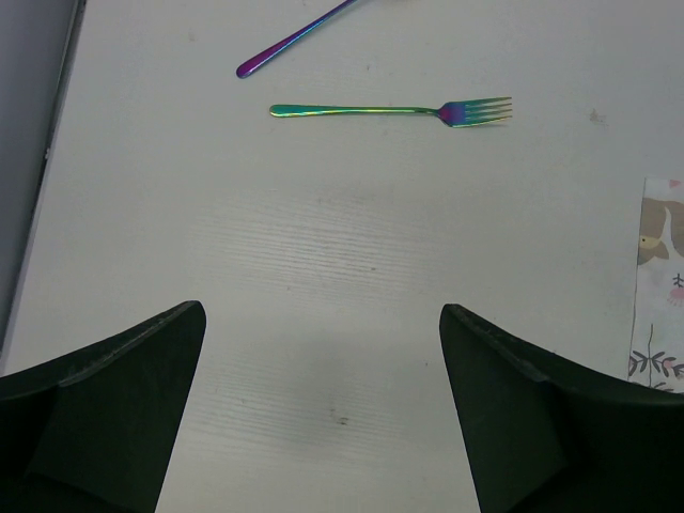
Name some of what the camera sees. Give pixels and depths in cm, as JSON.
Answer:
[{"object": "iridescent fork", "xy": [390, 110], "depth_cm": 37.4}]

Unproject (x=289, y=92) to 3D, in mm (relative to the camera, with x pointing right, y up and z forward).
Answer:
(-44, 154, 374)

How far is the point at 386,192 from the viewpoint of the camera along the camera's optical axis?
0.368 meters

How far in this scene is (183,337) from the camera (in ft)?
0.428

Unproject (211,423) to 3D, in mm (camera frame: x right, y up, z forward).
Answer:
(-105, -133, 346)

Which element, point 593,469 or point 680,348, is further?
point 680,348

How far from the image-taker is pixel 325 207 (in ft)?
1.198

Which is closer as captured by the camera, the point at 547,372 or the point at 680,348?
the point at 547,372

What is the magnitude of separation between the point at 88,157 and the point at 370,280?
0.885 ft

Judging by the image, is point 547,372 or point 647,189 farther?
point 647,189

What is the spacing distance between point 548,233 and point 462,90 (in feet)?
0.496

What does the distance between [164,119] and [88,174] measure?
0.082 metres

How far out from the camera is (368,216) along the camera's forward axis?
365mm

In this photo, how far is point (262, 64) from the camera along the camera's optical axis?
1.231ft

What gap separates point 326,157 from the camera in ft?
1.213

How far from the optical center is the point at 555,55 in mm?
386

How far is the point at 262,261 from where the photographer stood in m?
0.359
